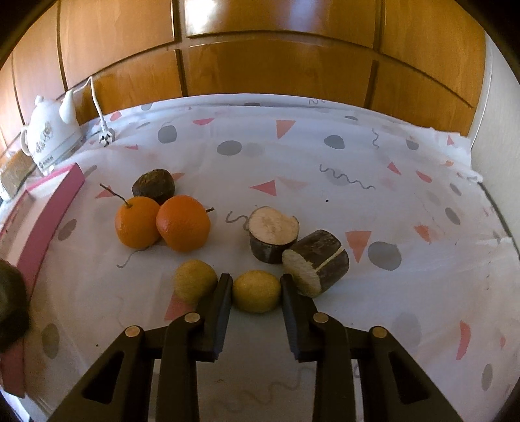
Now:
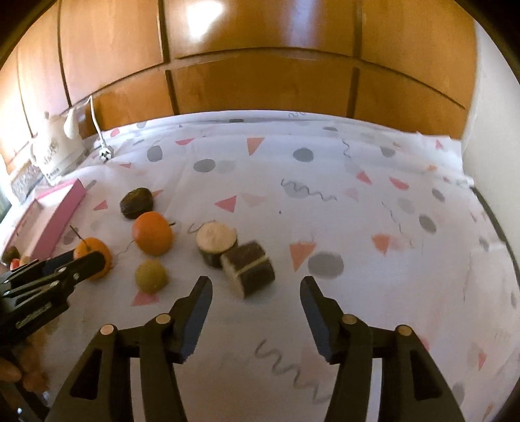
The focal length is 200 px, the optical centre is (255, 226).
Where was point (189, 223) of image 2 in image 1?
[226, 211]
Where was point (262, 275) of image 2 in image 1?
[339, 268]
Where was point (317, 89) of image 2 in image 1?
[336, 77]
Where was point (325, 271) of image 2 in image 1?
[385, 261]
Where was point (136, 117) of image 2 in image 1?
[140, 100]
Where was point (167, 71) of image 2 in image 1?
[178, 51]
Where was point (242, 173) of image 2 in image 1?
[275, 157]
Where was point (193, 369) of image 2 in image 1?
[262, 392]
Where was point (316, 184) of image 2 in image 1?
[354, 172]
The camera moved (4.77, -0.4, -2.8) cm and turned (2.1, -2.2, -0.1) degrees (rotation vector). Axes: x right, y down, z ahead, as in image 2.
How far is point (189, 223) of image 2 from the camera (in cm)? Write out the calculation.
Match in image 1: (226, 211)
Lens distortion: small
Corrected for the turn = (226, 211) rotated by (-2.1, 2.2, 0.1) degrees = (234, 218)
Shift in x = 234 − 189 = 45 px
Pixels from centre = 234 − 255 = -21 px
Depth = (focal length × move right − pixels from centre × move ahead) / shift = (200 × 4.77 − (-21) × (-2.8)) / 45 = (954 − 58.8) / 45 = 895.2 / 45 = 19.9 cm
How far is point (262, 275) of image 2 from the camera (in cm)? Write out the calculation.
Match in image 1: (339, 268)
Lens distortion: too large to triangulate
Depth by eye ≈ 12.8 cm
